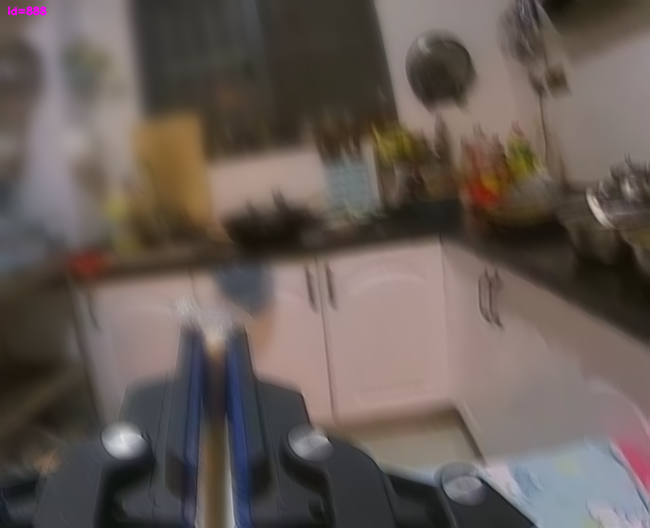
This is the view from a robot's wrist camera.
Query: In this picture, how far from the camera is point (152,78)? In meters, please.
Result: approx. 2.15 metres
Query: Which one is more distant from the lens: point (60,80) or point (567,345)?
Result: point (60,80)
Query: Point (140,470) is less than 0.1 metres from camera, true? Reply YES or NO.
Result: YES
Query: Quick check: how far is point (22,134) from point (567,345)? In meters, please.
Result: approx. 1.98 metres
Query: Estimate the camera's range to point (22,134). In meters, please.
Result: approx. 1.69 metres
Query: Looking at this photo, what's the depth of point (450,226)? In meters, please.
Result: approx. 1.53 metres
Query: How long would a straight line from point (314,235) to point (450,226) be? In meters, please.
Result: approx. 0.45 metres
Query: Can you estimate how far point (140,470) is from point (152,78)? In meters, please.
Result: approx. 2.40 metres
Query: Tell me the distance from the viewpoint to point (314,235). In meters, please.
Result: approx. 1.67 metres
